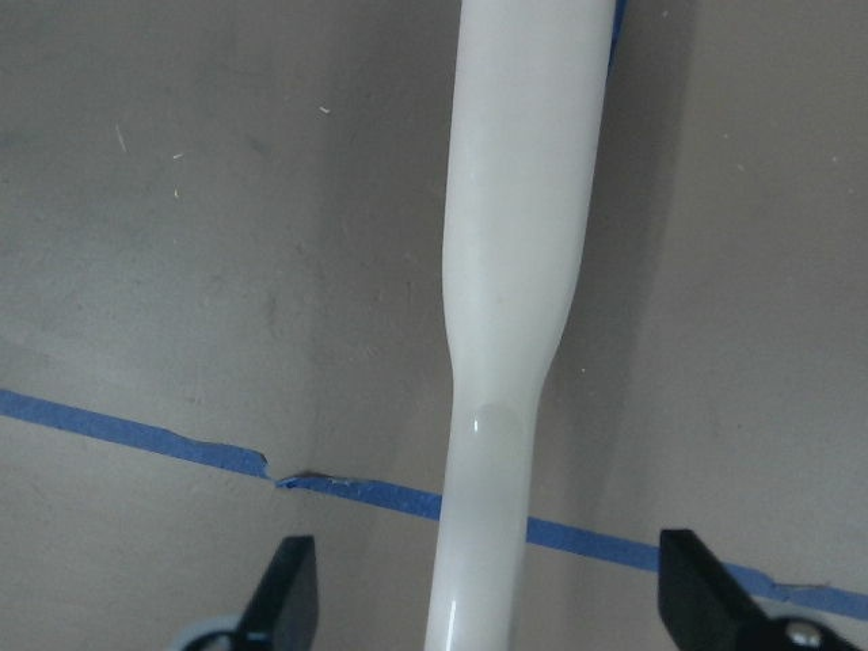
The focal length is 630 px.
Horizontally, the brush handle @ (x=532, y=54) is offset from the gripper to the right.
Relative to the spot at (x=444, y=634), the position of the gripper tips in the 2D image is higher.
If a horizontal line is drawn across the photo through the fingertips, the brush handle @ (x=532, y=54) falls above it.
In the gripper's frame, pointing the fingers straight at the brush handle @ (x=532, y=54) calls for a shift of 0.012 m right and 0.126 m up.
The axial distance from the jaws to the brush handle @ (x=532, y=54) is 0.011 m.
